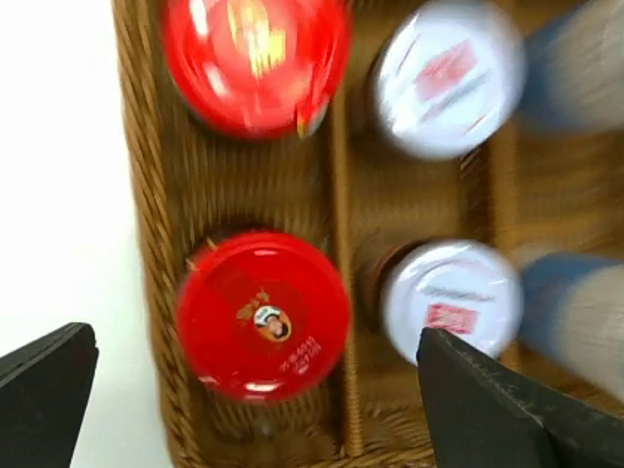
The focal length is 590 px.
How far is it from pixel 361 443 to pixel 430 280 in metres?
0.111

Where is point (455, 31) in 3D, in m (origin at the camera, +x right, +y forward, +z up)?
(0.061, 0.258, 0.086)

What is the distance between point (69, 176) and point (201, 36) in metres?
0.177

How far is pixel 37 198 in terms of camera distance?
33.5 centimetres

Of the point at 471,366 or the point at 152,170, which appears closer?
the point at 471,366

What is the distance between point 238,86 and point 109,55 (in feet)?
0.557

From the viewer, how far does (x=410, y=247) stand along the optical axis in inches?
11.33

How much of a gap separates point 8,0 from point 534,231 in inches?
13.35

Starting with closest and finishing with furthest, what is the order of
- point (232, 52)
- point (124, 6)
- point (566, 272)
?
point (232, 52), point (124, 6), point (566, 272)

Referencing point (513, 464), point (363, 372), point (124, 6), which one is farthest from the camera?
point (363, 372)

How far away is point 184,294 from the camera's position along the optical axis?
210 millimetres

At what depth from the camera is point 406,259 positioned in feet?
0.888

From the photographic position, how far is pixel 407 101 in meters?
0.258

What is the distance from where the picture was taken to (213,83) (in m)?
0.200

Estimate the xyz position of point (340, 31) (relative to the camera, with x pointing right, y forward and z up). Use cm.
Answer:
(1.0, 20.8, 7.0)

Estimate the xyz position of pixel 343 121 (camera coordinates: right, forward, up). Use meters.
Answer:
(0.016, 0.299, 0.056)

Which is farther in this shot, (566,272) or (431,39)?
(566,272)

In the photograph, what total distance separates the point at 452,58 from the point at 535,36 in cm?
7.1

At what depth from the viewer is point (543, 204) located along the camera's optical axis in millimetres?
375

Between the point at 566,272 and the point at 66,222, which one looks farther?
the point at 66,222

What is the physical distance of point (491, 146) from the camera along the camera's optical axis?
1.052 ft

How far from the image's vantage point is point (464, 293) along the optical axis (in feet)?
0.889

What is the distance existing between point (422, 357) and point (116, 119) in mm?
257
